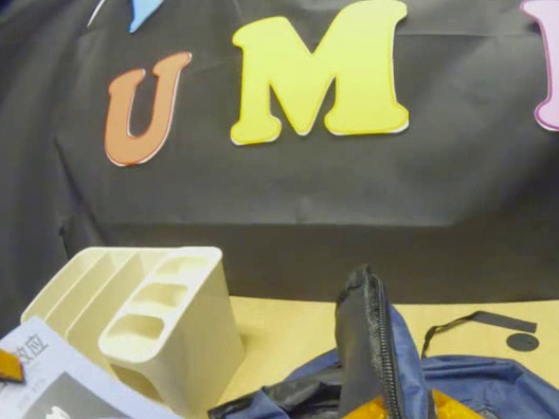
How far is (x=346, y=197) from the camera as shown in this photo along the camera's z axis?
0.602 meters

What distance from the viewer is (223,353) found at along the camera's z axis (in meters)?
0.453

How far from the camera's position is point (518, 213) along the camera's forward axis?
1.547ft

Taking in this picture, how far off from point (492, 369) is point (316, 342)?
0.952 ft

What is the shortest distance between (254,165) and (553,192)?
1.774ft

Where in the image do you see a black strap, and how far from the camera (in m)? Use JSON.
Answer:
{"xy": [506, 323], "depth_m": 0.465}

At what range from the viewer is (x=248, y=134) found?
0.681 m

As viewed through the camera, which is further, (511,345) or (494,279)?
(494,279)

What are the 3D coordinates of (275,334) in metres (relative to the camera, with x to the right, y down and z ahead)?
(-0.016, 0.240, 0.573)

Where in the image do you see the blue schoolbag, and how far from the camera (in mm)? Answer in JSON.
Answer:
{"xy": [525, 406], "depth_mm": 248}

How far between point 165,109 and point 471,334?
33.00 inches

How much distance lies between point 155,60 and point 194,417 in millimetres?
869

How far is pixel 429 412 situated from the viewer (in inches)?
3.86

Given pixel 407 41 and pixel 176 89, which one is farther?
pixel 176 89

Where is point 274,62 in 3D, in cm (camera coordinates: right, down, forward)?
(-3.4, -32.7, 64.1)

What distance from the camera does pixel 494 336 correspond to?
1.442ft

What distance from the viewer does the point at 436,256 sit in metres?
0.551

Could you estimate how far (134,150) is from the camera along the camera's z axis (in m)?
0.830

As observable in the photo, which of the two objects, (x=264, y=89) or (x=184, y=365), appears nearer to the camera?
(x=184, y=365)

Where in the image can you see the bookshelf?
(159, 322)
